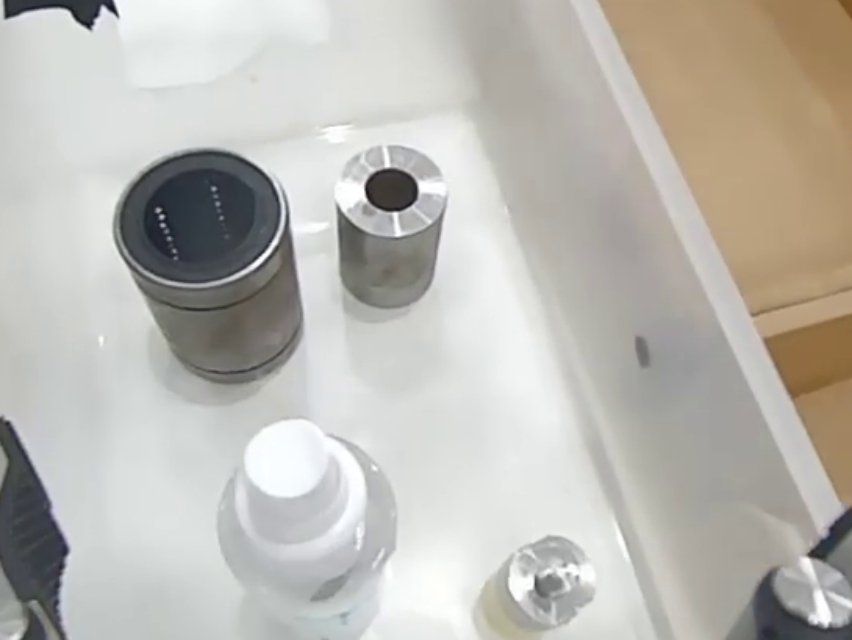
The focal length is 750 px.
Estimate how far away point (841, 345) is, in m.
0.25
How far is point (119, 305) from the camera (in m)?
0.28
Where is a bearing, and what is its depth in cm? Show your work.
Pixel: (205, 266)
Edge pixels: (145, 301), (290, 228)
Apparent size = sqrt((290 - 145)^2 + (301 - 228)^2) = 162 px
Physical size: about 4.6 cm
Depth = focal length * physical size / apparent size = 750 * 4.6 / 162 = 21.3 cm
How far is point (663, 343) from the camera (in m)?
0.22
